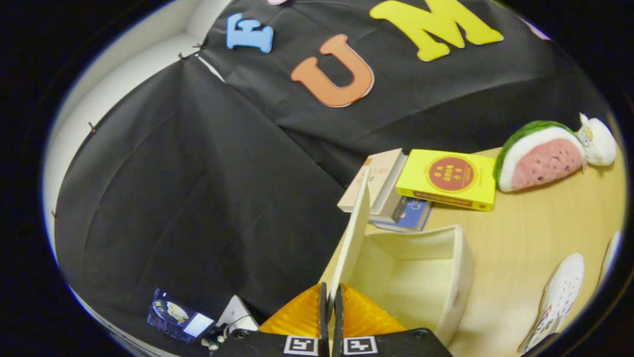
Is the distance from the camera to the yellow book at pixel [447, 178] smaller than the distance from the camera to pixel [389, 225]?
Yes
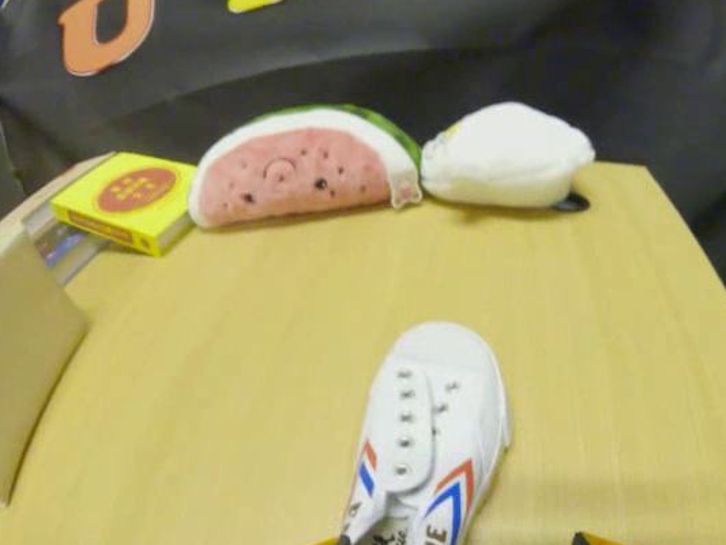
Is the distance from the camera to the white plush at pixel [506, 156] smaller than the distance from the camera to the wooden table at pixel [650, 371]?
No
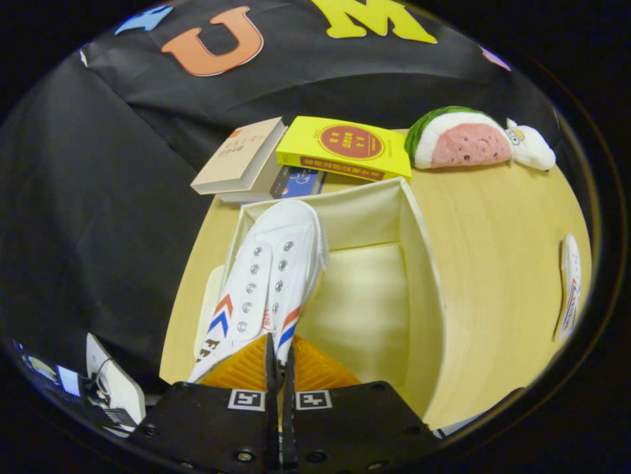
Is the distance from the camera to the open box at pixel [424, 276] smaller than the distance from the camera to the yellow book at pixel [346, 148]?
Yes
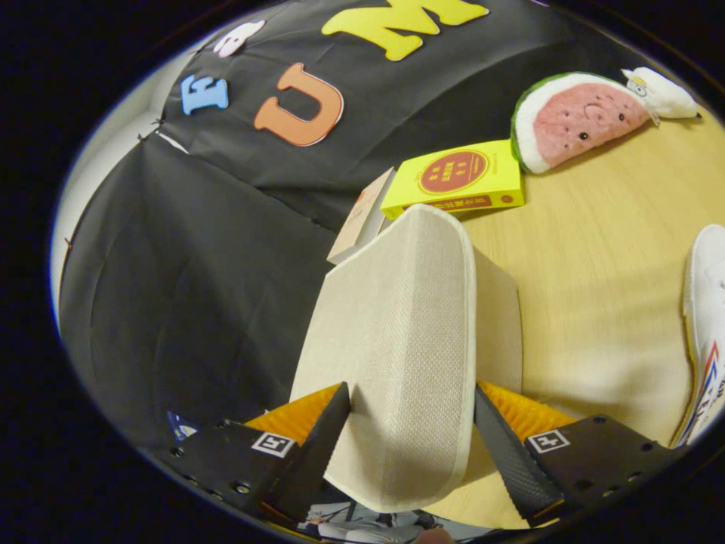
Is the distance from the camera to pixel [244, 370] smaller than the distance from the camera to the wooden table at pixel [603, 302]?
No
